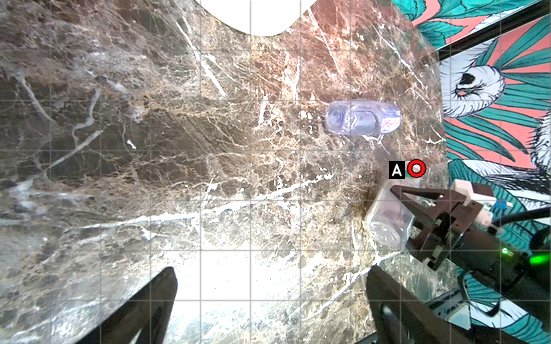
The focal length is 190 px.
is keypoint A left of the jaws No
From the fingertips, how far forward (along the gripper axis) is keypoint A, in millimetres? 261 mm
